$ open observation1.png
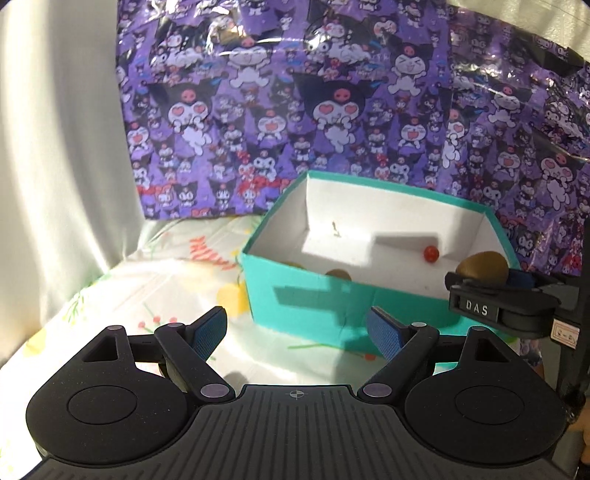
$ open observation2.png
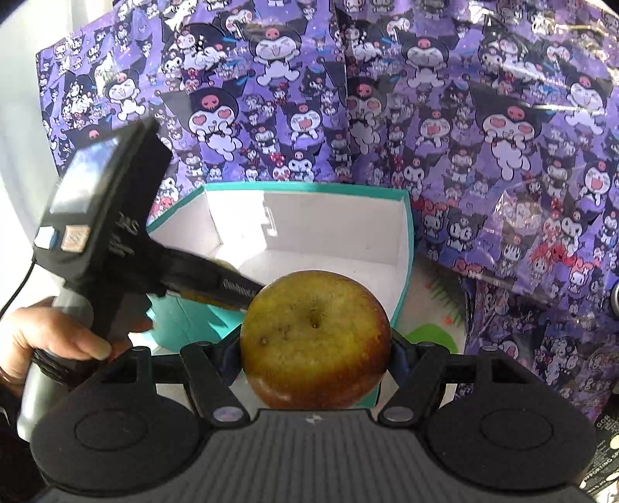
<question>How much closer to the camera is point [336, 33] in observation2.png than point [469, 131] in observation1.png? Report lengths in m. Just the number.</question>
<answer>0.097</answer>
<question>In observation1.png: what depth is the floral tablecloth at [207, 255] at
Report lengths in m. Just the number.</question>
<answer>0.420</answer>
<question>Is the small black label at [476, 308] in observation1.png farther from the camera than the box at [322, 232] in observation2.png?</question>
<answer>no</answer>
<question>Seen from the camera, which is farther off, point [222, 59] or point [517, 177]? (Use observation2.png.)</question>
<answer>point [222, 59]</answer>
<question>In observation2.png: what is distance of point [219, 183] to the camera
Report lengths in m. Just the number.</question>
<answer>0.388</answer>
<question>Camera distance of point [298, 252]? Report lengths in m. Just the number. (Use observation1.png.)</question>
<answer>0.425</answer>
